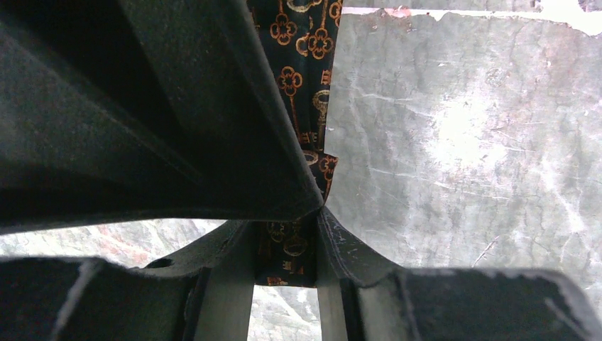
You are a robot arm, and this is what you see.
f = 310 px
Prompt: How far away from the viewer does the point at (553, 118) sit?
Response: 12.5cm

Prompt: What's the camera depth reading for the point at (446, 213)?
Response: 14.5cm

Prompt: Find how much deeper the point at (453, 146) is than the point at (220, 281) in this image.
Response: 6.2cm

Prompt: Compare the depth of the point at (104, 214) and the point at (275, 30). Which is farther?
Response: The point at (275, 30)

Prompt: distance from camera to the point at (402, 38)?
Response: 12.3cm

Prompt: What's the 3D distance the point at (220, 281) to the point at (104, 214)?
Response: 2.9cm

